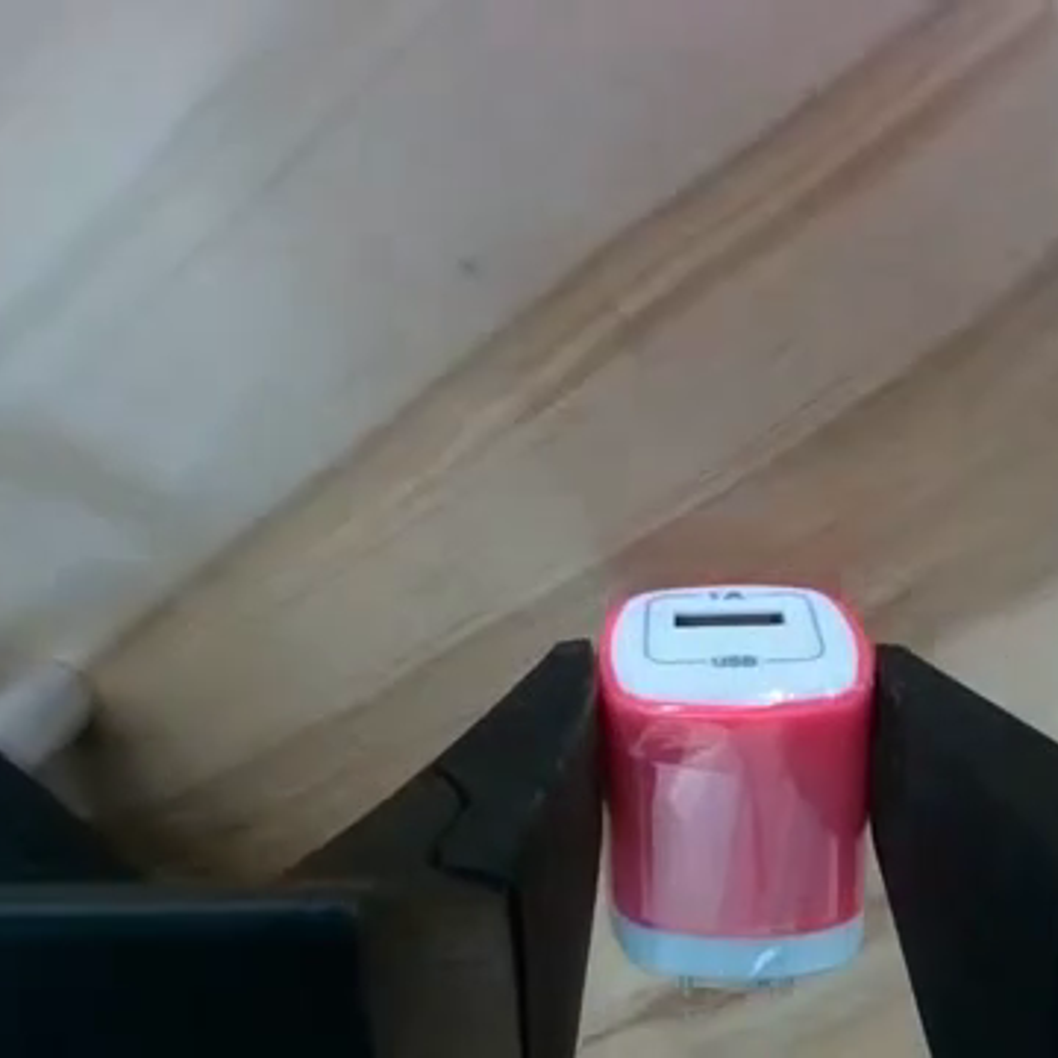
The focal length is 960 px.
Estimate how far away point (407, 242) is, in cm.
11.0
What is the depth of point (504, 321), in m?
0.11
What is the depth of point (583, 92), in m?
0.10
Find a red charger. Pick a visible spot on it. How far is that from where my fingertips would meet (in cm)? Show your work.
Where the fingertips would meet: pixel (722, 703), depth ≈ 11.0 cm
Red charger: pixel (736, 659), depth ≈ 9.8 cm
Ahead = object depth - fingertip depth = 9.8 - 11.0 = -1.2 cm
Right of the fingertips ≈ 0.0 cm
Down from the fingertips ≈ -0.6 cm
Distance = sqrt(ahead^2 + right^2 + down^2) = sqrt((-1.2)^2 + 0.0^2 + (-0.6)^2) = 1.3 cm
